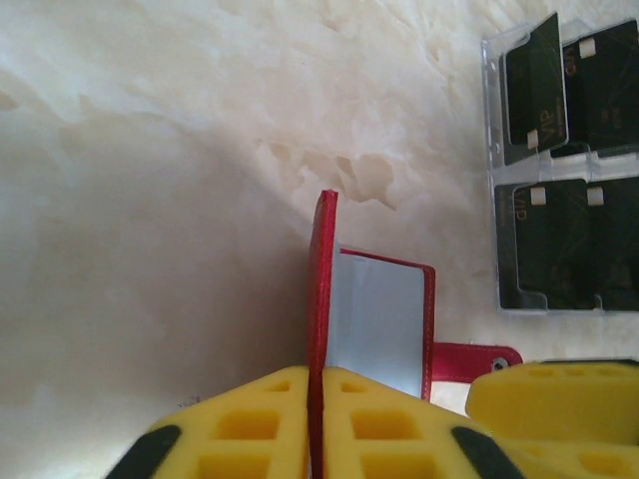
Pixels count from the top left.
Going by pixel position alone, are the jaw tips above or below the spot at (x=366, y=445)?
Above
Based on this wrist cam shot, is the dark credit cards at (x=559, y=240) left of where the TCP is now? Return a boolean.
False
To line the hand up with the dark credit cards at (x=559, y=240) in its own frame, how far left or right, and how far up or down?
Right 15.8 centimeters / down 3.8 centimeters
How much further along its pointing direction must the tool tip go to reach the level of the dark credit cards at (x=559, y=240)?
15.9 centimeters
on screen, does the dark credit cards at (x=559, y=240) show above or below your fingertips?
Above
